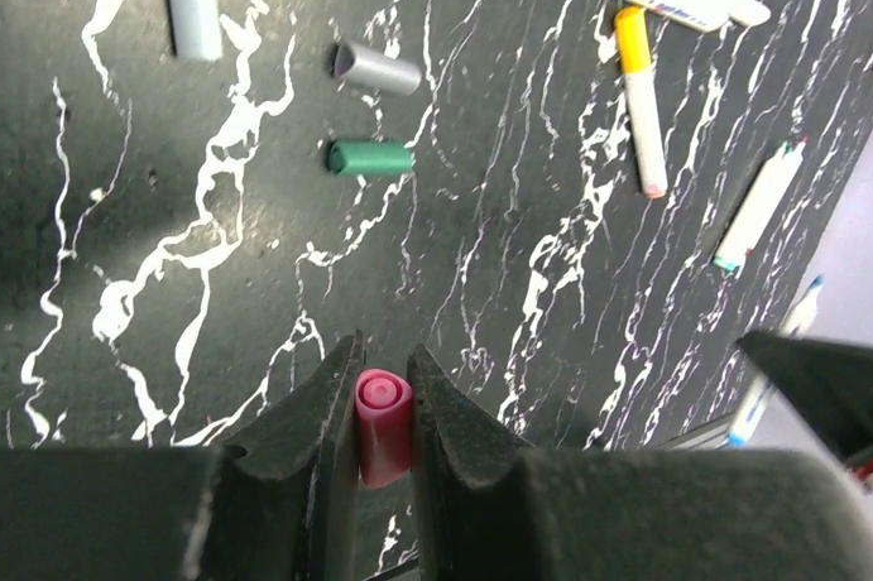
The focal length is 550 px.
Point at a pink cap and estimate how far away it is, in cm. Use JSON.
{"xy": [384, 392], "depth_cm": 11.4}
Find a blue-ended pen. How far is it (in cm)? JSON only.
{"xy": [704, 15], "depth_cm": 29.6}
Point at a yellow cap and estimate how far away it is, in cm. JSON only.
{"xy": [631, 25], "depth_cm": 26.4}
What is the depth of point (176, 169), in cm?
16.9
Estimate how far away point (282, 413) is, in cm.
9.4
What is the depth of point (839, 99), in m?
0.49
